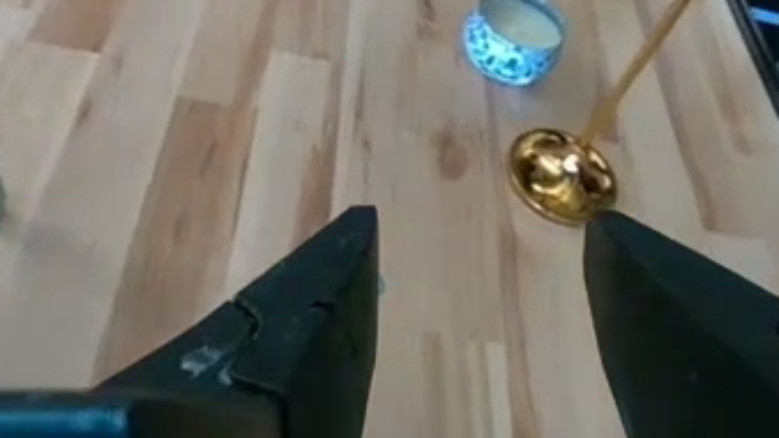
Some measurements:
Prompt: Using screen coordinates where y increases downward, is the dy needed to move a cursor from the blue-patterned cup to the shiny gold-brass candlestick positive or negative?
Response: Positive.

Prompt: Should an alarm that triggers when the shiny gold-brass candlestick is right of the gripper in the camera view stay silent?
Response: No.

